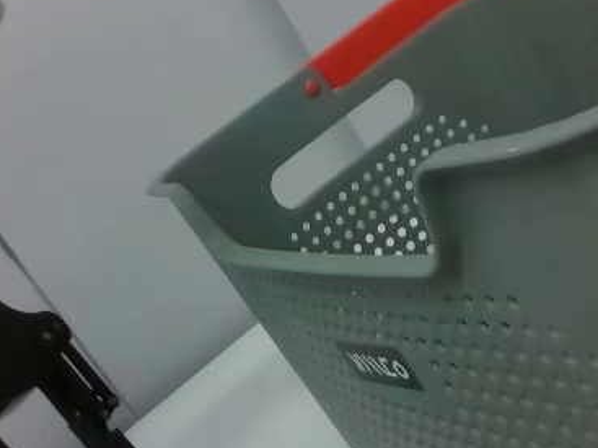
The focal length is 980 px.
Where along the depth axis is the spot at column 346, row 150, counting from the camera?
87.8 cm
what is the distance from camera to the spot at column 222, row 447 minus the distance to the spot at column 303, row 88
9.7 cm
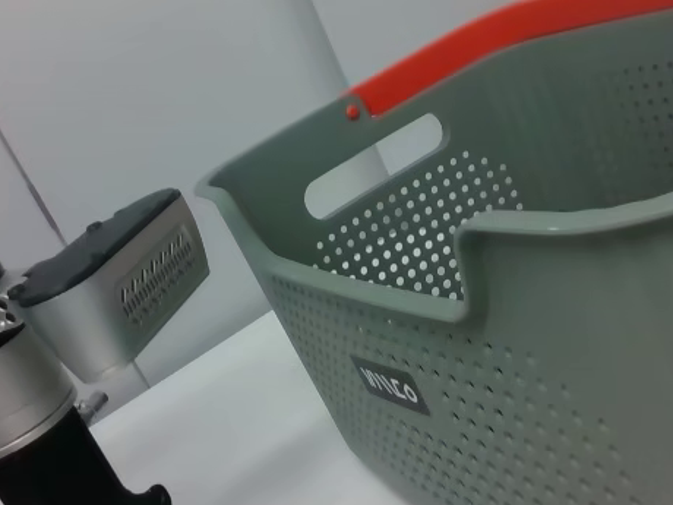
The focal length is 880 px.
Where along the depth axis is the spot at column 512, row 426, counting from the camera?
31.7 cm
what is the distance from camera to the spot at column 645, row 85 minus the distance to the spot at column 584, row 297
28.0 cm
